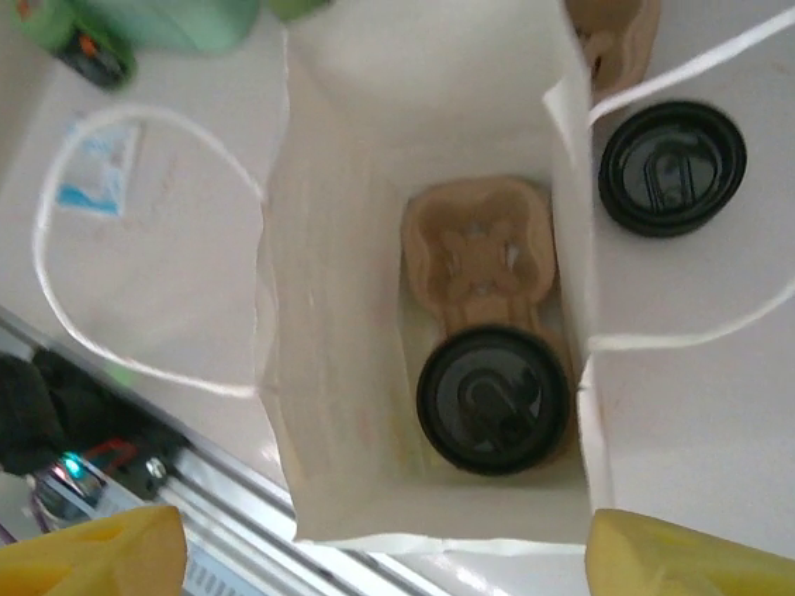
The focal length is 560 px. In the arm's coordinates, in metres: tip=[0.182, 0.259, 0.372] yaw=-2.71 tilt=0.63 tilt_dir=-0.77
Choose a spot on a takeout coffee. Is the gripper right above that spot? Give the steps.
Takeout coffee: at (494, 398)
Where the gripper would land: (485, 443)
Gap right in the image ≈ 0.005 m
Gap up in the image ≈ 0.026 m
Image right, in the arm's axes = (cos(yaw), sin(yaw)) = (cos(-2.71), sin(-2.71)) = (-0.908, -0.418)
Image up, in the arm's axes = (-sin(yaw), cos(yaw)) = (0.418, -0.908)
Move = gap right * image right + gap up * image up = 0.005 * (-0.908, -0.418) + 0.026 * (0.418, -0.908) = (0.006, -0.026) m
Goal = tip + move = (0.182, 0.259) + (0.006, -0.026) = (0.188, 0.233) m
Length of the move = sqrt(0.006^2 + (-0.026)^2) = 0.027 m
Lined up (within 0.02 m)? 0.027 >= 0.02, so no
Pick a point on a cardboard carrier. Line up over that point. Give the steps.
Cardboard carrier: at (480, 253)
Where the gripper would land: (485, 443)
Gap right in the image ≈ -0.010 m
Gap up in the image ≈ 0.142 m
Image right, in the arm's axes = (cos(yaw), sin(yaw)) = (cos(-2.71), sin(-2.71)) = (-0.908, -0.418)
Image up, in the arm's axes = (-sin(yaw), cos(yaw)) = (0.418, -0.908)
Move = gap right * image right + gap up * image up = -0.010 * (-0.908, -0.418) + 0.142 * (0.418, -0.908) = (0.068, -0.125) m
Goal = tip + move = (0.182, 0.259) + (0.068, -0.125) = (0.250, 0.134) m
Length of the move = sqrt(0.068^2 + (-0.125)^2) = 0.142 m
Already lined up (within 0.02 m)? 0.142 >= 0.02, so no
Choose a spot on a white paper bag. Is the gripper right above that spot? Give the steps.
White paper bag: at (339, 281)
Where the gripper would land: (485, 443)
Gap right in the image ≈ -0.075 m
Gap up in the image ≈ 0.088 m
Image right, in the arm's axes = (cos(yaw), sin(yaw)) = (cos(-2.71), sin(-2.71)) = (-0.908, -0.418)
Image up, in the arm's axes = (-sin(yaw), cos(yaw)) = (0.418, -0.908)
Move = gap right * image right + gap up * image up = -0.075 * (-0.908, -0.418) + 0.088 * (0.418, -0.908) = (0.105, -0.049) m
Goal = tip + move = (0.182, 0.259) + (0.105, -0.049) = (0.287, 0.210) m
Length of the move = sqrt(0.105^2 + (-0.049)^2) = 0.116 m
Lined up (within 0.02 m)? 0.116 >= 0.02, so no
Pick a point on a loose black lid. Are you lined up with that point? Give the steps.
Loose black lid: at (671, 166)
Where the gripper would land: (485, 443)
Gap right in the image ≈ 0.128 m
Gap up in the image ≈ 0.192 m
Image right, in the arm's axes = (cos(yaw), sin(yaw)) = (cos(-2.71), sin(-2.71)) = (-0.908, -0.418)
Image up, in the arm's axes = (-sin(yaw), cos(yaw)) = (0.418, -0.908)
Move = gap right * image right + gap up * image up = 0.128 * (-0.908, -0.418) + 0.192 * (0.418, -0.908) = (-0.036, -0.228) m
Goal = tip + move = (0.182, 0.259) + (-0.036, -0.228) = (0.146, 0.031) m
Length of the move = sqrt((-0.036)^2 + (-0.228)^2) = 0.231 m
Lined up (within 0.02 m)? 0.231 >= 0.02, so no
